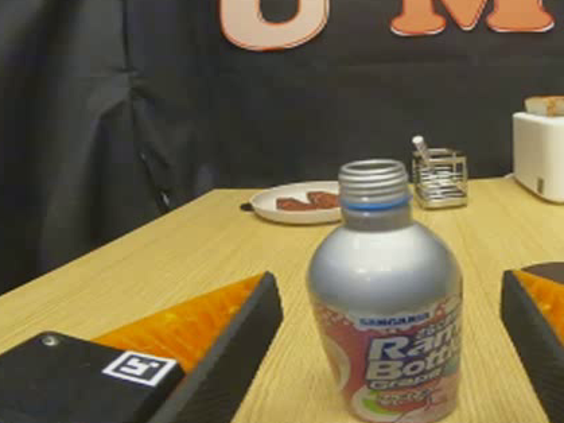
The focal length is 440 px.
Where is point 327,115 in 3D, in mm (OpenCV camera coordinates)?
(101, -248, 971)

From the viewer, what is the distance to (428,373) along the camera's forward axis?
193mm

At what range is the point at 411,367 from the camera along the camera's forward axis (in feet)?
0.62

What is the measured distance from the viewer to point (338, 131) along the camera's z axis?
0.98m

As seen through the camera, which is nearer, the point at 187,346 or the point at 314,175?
the point at 187,346

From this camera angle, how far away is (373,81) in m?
0.91

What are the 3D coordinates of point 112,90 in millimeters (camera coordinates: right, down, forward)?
(-455, -329, 1053)

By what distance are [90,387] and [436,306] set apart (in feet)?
0.47

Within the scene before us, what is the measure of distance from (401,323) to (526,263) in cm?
30.7

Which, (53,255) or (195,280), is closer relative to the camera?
(195,280)

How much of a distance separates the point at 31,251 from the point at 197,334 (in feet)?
3.22

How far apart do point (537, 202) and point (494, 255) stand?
0.23 m

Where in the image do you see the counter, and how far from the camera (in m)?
[263, 257], 0.541 m

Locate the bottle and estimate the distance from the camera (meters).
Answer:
(385, 305), 0.174 meters

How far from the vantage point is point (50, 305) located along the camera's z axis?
1.493 ft

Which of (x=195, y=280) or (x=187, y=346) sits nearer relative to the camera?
(x=187, y=346)

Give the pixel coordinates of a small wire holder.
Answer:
(440, 178)

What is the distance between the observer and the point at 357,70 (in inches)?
35.97

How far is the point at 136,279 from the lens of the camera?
50.9 cm

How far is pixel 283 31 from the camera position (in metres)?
0.93
